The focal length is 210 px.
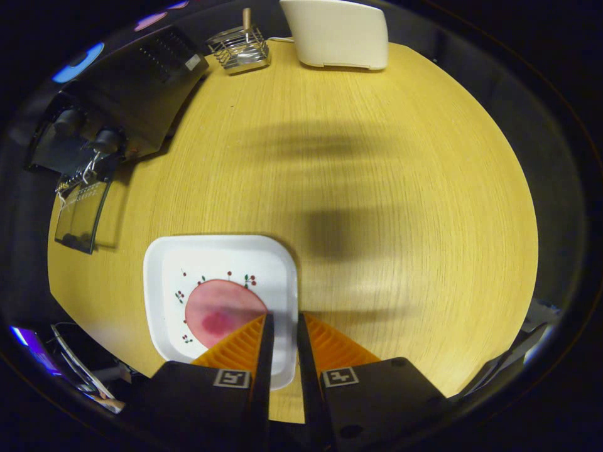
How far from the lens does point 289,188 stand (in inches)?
6.63

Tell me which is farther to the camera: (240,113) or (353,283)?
(240,113)

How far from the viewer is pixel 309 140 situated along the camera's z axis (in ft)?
0.57

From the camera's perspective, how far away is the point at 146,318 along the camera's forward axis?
0.17 metres

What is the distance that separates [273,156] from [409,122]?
14.1cm

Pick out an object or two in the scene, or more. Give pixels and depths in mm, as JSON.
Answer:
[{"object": "plate", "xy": [221, 258], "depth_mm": 164}]

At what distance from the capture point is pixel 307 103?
0.18 meters

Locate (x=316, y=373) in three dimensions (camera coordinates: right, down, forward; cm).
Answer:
(0.9, 7.5, 6.9)

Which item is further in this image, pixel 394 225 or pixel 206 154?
pixel 206 154

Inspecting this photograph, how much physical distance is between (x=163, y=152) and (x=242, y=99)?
0.13 meters

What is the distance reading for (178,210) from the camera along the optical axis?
0.19 m

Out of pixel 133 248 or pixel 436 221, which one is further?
pixel 133 248

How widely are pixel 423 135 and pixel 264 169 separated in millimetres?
156

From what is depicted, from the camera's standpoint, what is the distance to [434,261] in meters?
0.14

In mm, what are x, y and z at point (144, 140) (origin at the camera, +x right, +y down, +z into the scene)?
(-179, -117, 167)

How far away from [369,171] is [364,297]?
11.3 cm

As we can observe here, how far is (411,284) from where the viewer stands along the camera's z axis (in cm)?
13.6

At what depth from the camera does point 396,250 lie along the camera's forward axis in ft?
0.47
